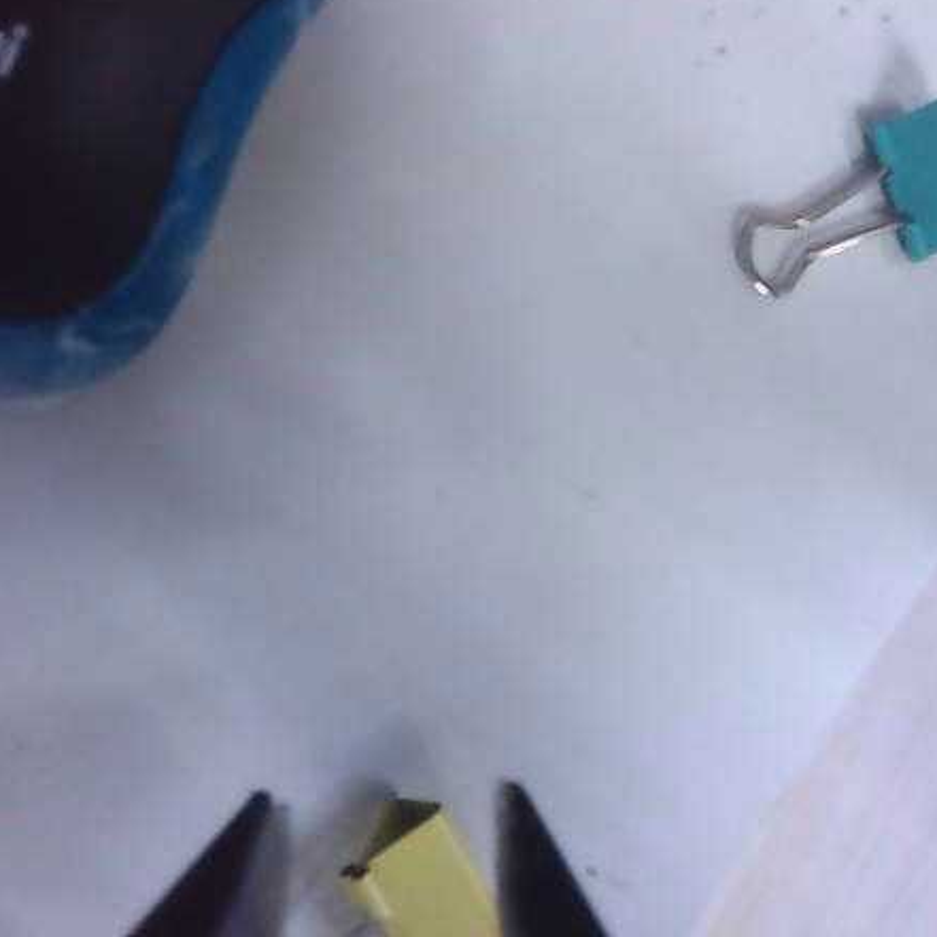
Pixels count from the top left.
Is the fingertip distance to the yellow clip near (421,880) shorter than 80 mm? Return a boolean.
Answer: True
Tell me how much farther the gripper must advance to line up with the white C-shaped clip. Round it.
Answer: There isn't a white C-shaped clip in this view.
